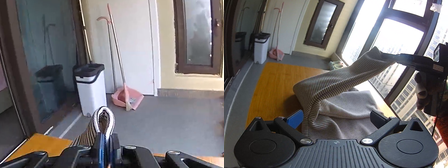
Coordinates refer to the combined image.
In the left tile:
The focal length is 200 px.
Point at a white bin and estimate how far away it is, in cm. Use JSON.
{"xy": [90, 88], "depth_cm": 150.6}
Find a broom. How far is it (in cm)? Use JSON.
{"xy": [126, 99], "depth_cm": 166.8}
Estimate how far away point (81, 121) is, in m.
1.59
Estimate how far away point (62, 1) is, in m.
1.58
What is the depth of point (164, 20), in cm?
158.3
